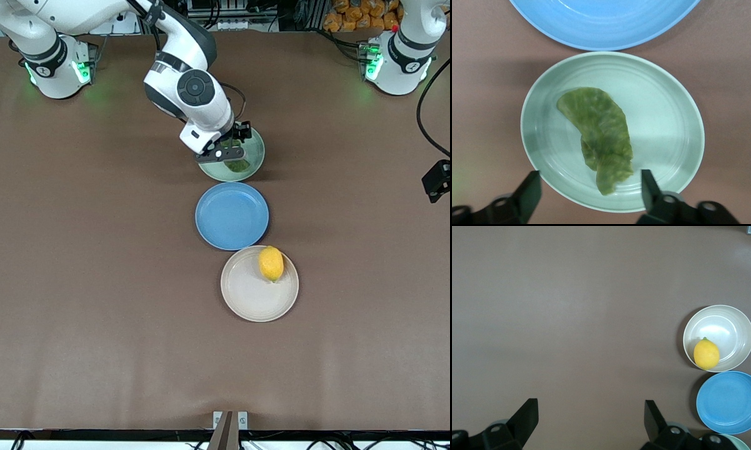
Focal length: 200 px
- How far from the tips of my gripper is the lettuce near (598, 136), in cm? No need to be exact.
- 5cm
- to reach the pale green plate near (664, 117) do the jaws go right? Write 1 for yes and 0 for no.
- 1
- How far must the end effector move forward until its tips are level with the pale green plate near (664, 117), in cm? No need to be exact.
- 5cm
